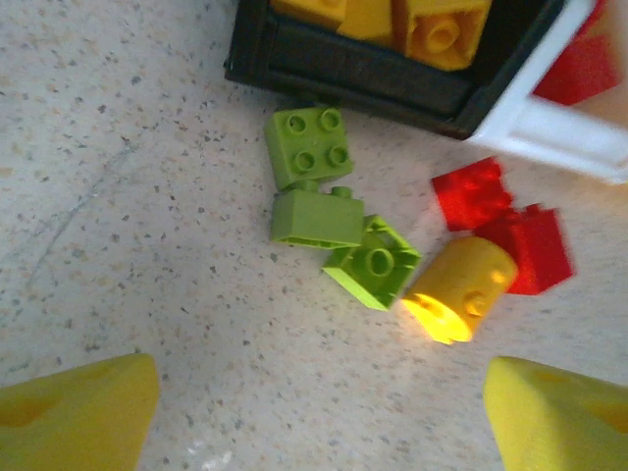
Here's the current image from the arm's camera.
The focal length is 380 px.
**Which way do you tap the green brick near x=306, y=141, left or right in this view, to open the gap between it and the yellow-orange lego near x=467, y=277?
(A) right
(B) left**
B

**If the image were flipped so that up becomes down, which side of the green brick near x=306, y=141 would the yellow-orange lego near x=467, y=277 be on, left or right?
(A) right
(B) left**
A

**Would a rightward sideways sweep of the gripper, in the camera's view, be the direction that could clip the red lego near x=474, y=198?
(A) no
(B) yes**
B

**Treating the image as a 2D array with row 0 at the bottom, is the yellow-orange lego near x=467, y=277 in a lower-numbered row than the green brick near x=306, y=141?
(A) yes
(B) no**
A

